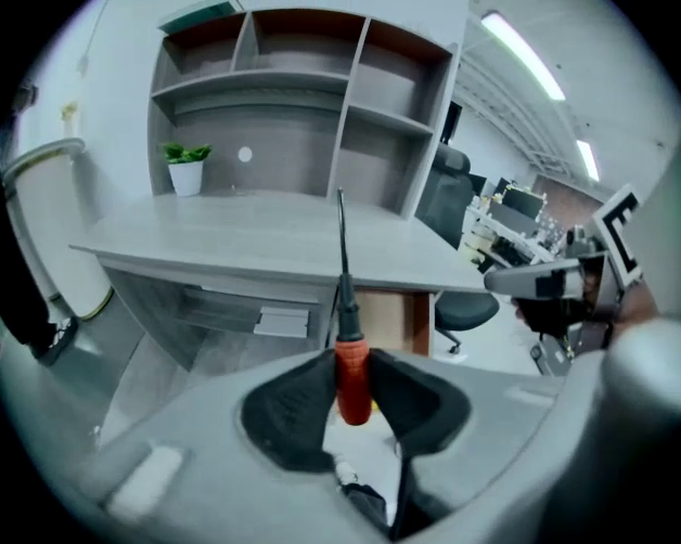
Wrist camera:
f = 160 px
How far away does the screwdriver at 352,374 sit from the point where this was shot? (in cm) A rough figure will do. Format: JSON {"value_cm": 10}
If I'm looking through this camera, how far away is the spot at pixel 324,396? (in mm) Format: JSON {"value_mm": 85}
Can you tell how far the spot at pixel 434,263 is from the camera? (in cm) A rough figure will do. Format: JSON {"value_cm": 29}
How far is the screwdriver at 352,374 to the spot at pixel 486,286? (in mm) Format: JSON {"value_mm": 186}
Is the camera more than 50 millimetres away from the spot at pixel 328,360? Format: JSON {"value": true}
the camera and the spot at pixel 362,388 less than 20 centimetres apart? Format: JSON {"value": true}
